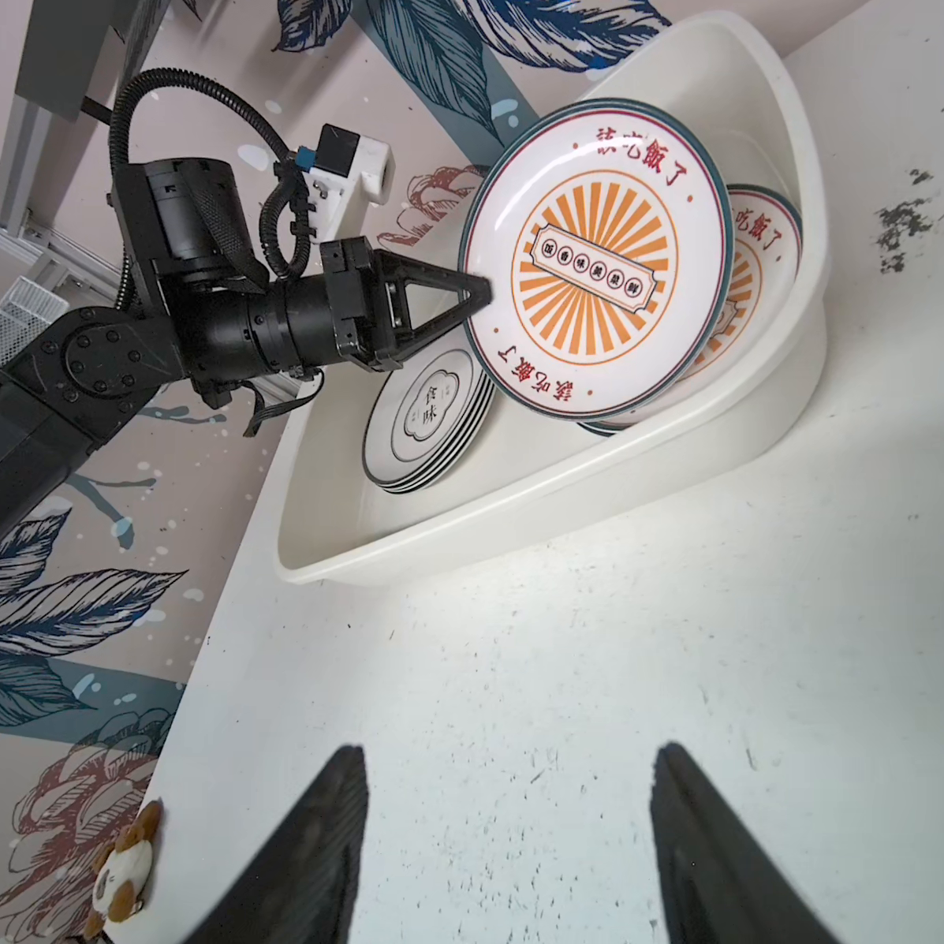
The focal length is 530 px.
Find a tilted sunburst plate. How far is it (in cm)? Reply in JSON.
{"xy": [599, 254], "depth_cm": 33.7}
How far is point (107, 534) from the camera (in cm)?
73.1
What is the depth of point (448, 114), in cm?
52.4
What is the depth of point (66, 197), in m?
0.680
